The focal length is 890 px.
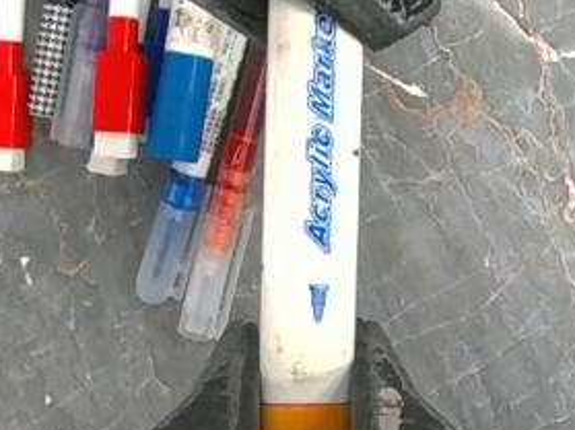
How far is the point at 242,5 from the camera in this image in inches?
4.79

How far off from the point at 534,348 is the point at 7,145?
175mm

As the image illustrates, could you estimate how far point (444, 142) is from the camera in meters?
0.268

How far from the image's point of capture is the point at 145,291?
0.283m

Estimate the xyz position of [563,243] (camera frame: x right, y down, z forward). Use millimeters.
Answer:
(83, 9, 265)

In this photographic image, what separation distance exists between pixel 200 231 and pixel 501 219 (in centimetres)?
9.2

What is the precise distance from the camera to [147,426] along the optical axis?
0.970ft

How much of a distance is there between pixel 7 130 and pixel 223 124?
0.224 ft

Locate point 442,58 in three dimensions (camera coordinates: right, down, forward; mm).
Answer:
(46, -47, 266)

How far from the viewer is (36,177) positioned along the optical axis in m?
0.293

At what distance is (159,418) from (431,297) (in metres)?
0.098

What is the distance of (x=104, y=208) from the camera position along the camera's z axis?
290 millimetres

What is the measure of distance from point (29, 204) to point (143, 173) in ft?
0.132

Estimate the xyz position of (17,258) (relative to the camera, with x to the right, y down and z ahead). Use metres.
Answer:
(-0.089, 0.014, 0.298)

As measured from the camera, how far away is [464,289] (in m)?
0.272

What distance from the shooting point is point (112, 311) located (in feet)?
0.963

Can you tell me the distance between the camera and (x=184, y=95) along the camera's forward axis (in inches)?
10.13

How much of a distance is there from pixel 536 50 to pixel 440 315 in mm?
85
